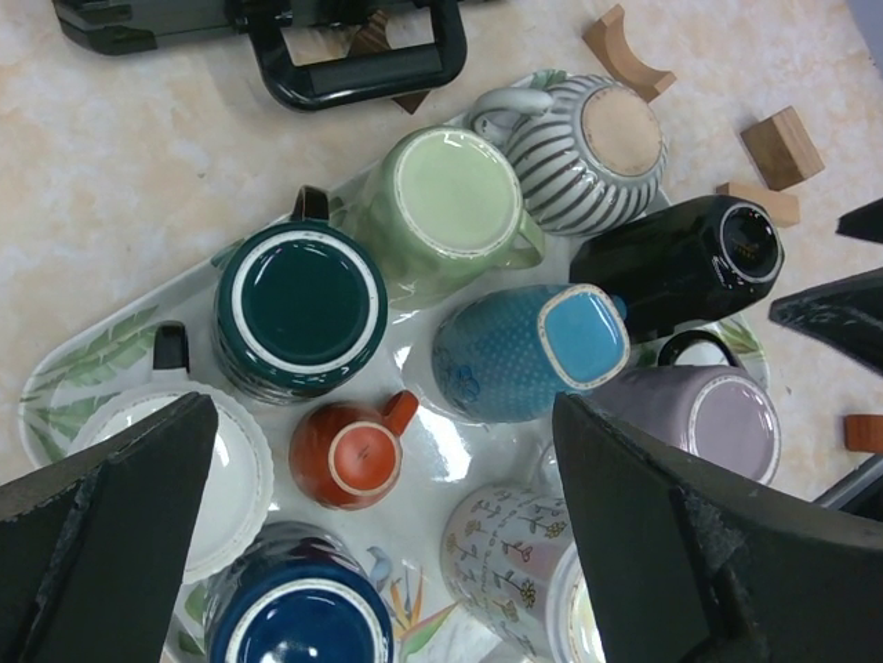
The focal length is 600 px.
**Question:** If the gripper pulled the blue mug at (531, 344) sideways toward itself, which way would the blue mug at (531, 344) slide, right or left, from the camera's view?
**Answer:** Left

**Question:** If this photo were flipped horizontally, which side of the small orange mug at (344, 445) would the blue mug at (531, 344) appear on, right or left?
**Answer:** Left

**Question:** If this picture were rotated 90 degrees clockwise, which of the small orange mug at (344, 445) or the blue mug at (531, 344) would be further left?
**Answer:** The small orange mug

